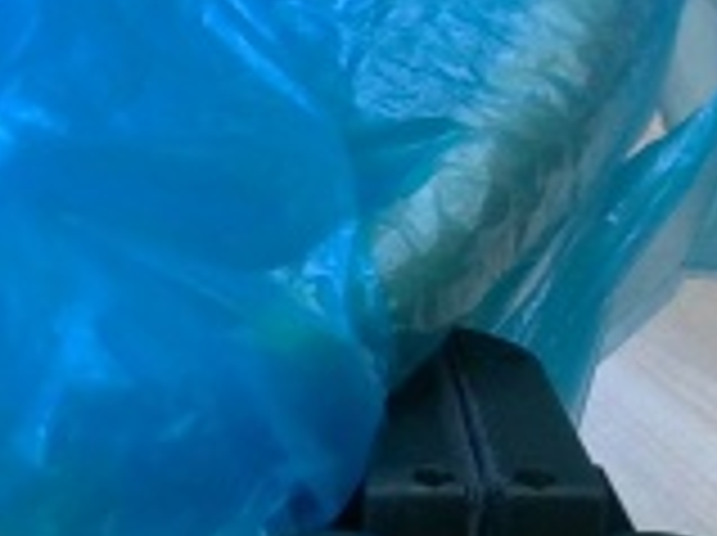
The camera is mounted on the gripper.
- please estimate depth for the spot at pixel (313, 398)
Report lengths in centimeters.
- The distance from the camera to the spot at pixel (313, 398) is 9.4 cm.
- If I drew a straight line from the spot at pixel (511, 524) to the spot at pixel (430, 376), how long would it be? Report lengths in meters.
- A straight line from the spot at pixel (511, 524) to the spot at pixel (430, 376) would be 0.030 m long.
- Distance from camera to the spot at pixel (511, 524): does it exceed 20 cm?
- no
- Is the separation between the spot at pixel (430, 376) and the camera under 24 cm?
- yes
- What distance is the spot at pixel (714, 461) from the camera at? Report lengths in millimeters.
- The estimated depth of the spot at pixel (714, 461) from the camera is 273 mm.
